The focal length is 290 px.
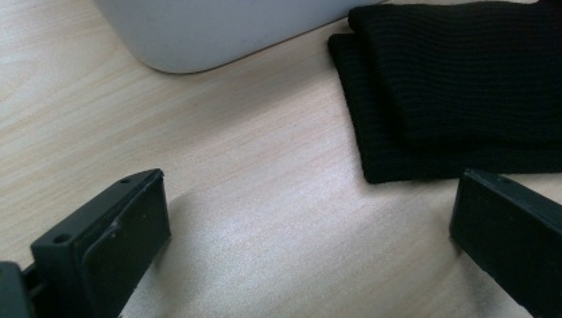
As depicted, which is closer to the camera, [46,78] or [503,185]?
[503,185]

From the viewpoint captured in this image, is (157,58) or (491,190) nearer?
(491,190)

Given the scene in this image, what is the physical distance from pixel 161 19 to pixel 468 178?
10.4cm

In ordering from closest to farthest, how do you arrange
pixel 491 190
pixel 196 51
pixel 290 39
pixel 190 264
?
pixel 491 190 → pixel 190 264 → pixel 196 51 → pixel 290 39

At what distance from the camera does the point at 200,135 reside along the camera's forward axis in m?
0.112

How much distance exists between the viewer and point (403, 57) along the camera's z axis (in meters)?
0.114

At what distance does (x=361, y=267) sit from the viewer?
91 mm

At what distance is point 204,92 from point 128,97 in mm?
31

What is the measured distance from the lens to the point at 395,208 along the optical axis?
0.327 ft

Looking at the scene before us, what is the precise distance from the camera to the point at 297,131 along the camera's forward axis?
4.44 inches

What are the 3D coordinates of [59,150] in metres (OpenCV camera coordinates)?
(-0.082, -0.003, 0.108)

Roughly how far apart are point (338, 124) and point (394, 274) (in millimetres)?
56

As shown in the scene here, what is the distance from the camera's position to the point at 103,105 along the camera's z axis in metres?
0.117

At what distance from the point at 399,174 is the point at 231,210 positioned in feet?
0.194

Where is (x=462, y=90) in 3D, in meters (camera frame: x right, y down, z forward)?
(0.071, -0.026, 0.113)

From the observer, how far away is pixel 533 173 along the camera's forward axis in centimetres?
10.6

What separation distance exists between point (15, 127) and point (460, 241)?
0.159 metres

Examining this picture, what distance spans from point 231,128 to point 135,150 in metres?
0.036

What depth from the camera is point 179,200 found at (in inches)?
3.95

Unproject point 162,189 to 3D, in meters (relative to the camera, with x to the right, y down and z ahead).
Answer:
(-0.032, 0.008, 0.079)

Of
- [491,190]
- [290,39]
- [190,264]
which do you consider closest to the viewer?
[491,190]

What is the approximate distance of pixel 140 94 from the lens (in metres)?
0.120

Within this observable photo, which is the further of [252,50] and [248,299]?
[252,50]
